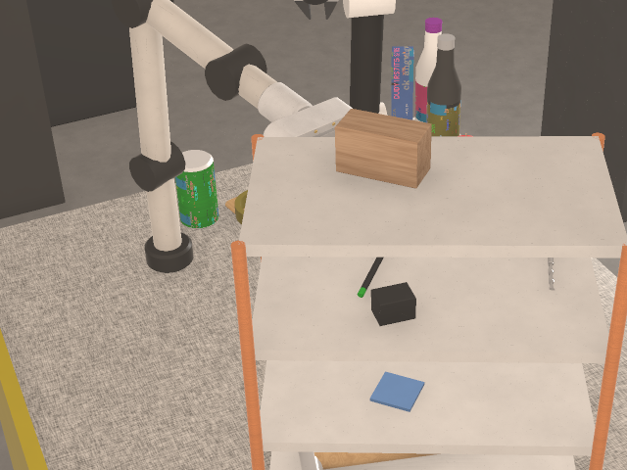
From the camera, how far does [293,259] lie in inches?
53.95

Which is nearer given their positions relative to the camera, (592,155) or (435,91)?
(592,155)

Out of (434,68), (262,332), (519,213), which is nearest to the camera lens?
(519,213)

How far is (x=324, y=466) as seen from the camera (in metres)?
1.459

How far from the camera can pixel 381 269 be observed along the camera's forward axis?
53.10 inches

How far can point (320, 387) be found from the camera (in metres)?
1.394

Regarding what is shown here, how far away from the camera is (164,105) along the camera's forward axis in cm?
169.2

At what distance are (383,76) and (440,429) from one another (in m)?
2.600

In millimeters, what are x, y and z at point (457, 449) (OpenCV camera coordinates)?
(164, 245, 1313)

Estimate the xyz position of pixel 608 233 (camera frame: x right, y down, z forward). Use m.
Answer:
(0.296, -0.001, 1.153)

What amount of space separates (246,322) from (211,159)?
0.727 metres

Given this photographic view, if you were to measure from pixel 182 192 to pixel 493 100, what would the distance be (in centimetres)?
196.1

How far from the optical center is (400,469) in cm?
146.8

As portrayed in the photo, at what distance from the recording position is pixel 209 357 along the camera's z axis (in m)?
1.678

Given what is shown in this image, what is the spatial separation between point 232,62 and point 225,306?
410mm

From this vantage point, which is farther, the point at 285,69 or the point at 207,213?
the point at 285,69

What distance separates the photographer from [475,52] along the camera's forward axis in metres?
3.939
